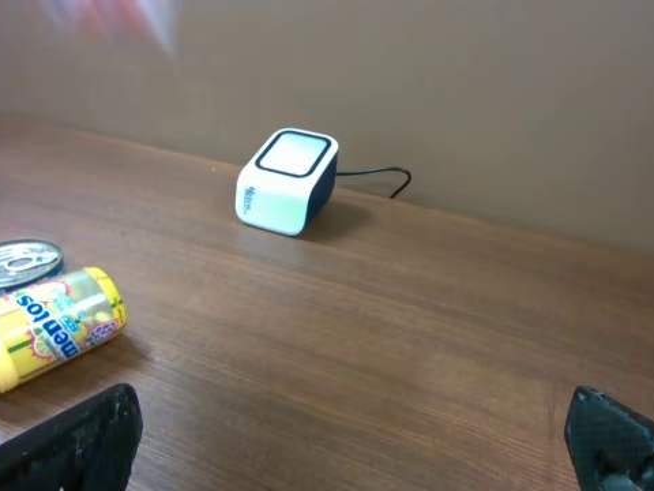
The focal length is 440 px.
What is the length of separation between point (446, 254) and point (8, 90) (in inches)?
32.04

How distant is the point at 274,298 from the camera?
0.409 metres

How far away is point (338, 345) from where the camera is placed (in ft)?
1.181

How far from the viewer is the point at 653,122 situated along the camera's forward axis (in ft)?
1.571

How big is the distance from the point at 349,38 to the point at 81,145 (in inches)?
17.85

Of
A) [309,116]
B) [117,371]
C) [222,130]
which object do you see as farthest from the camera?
[222,130]

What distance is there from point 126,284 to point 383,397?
0.831 feet

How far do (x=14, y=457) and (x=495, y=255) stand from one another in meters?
0.506

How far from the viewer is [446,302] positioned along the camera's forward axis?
16.67 inches

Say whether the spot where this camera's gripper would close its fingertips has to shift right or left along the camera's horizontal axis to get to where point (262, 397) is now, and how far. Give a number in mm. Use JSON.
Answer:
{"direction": "left", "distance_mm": 50}

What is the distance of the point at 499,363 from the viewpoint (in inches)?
13.95

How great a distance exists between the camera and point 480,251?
0.516 meters

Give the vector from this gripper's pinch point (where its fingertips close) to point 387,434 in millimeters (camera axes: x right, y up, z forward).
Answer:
(35, -90, 195)

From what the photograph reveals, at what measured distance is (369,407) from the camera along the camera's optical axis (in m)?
0.308

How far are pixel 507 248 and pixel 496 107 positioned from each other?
17.6cm

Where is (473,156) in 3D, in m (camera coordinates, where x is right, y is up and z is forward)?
(0.194, 0.118, 0.570)

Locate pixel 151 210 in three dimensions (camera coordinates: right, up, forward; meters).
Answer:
(-0.208, 0.042, 0.542)

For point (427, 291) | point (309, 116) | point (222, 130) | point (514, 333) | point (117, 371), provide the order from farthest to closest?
1. point (222, 130)
2. point (309, 116)
3. point (427, 291)
4. point (514, 333)
5. point (117, 371)

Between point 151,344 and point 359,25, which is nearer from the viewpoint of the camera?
point 151,344

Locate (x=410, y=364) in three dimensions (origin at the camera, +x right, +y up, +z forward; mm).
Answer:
(67, -94, 346)

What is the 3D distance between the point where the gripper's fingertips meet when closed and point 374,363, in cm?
25.9

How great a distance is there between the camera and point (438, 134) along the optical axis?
1.884 ft

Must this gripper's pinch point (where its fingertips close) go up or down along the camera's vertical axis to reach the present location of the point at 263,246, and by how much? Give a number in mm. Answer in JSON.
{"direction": "up", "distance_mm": 34}

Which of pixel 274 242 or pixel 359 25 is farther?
pixel 359 25

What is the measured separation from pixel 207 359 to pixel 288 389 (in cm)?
6.7

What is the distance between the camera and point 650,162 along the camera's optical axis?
49.8 centimetres
